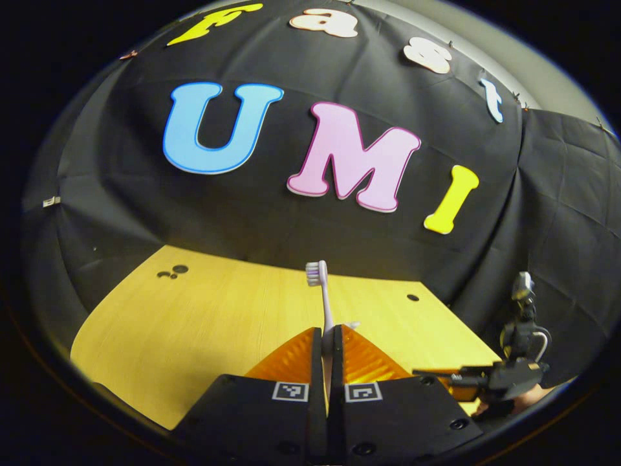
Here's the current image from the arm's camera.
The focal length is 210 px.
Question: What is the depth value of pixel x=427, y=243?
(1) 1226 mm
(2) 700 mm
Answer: (2)

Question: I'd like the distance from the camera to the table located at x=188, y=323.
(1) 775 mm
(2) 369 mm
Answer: (2)

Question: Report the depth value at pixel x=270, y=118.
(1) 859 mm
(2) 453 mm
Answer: (2)

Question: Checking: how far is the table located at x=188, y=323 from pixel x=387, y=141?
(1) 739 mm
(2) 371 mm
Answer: (1)

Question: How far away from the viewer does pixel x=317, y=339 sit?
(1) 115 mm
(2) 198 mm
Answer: (1)

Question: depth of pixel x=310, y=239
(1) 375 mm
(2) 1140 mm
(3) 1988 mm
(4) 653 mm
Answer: (4)

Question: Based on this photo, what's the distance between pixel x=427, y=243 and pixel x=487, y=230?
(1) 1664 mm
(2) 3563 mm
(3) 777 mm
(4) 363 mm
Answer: (4)

